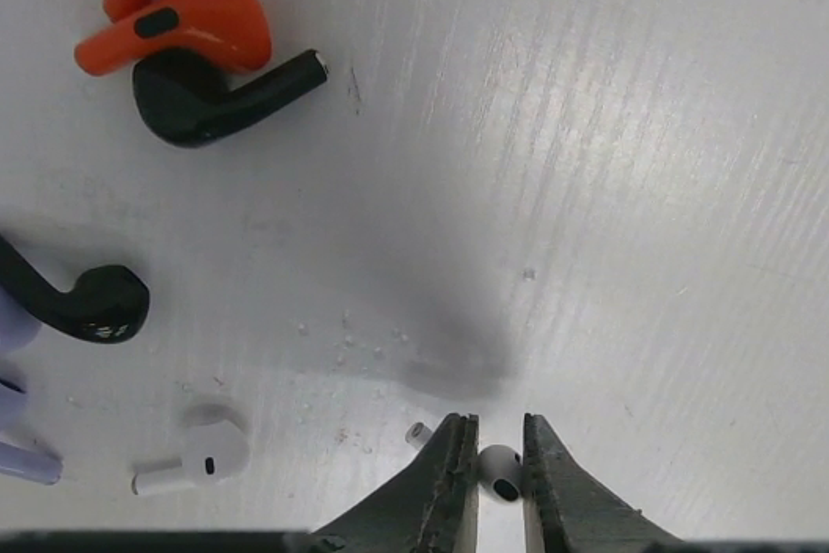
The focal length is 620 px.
(1) lateral offset of the black earbud at (x=187, y=104) from the gripper fingers? Report lengths in inches.
Solution: 2.1in left.
(2) Along the viewing direction, how far away is the white earbud at (x=214, y=454)? Report lengths in inches.
Solution: ~5.8in.
(3) from the fingertips, is the lavender earbud at (x=19, y=462) under 10in away
Solution: Yes.
(4) Tell the distance of the fingers tips to the orange-red earbud at (x=211, y=14). Report lengths in inches.
Solution: ~3.9in.
(5) How much reach is still needed along the approach axis to get level with the black earbud at (x=187, y=104)? Report lengths in inches.
Solution: ~0.7in.
(6) Which direction, left or right, aligns the end effector with the white earbud at (x=214, y=454)?
Solution: Left.
